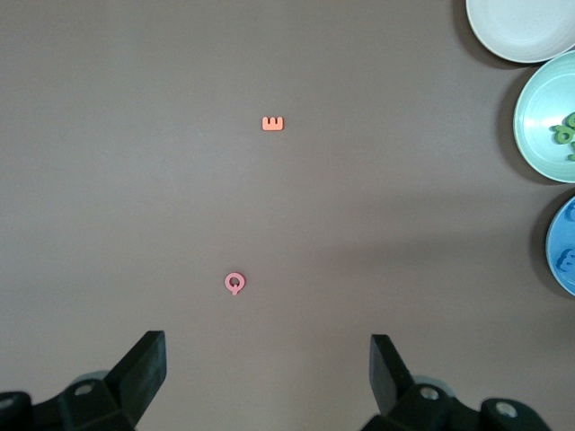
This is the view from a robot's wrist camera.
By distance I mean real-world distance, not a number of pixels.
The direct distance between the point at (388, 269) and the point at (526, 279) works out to 234 mm.
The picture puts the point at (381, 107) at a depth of 555 mm.
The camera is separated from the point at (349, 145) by 563 mm.
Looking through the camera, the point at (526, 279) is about 585 mm away.
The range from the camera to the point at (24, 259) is 601 mm.
